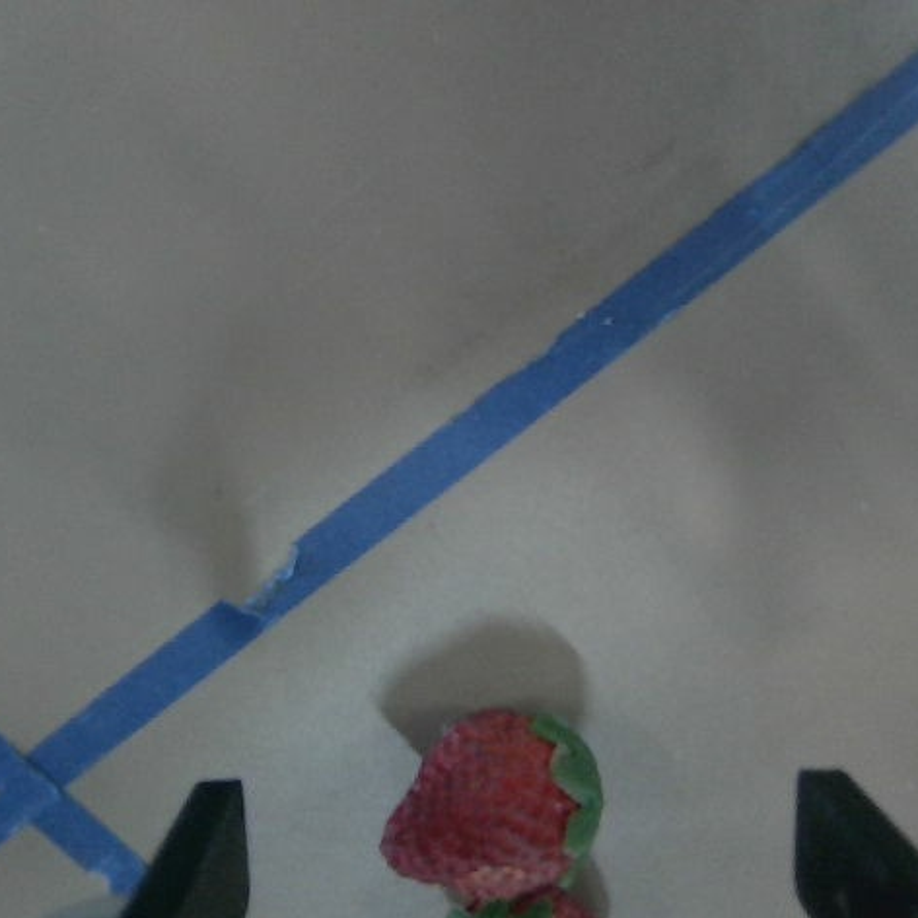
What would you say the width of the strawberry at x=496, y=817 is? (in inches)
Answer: 1.2 inches
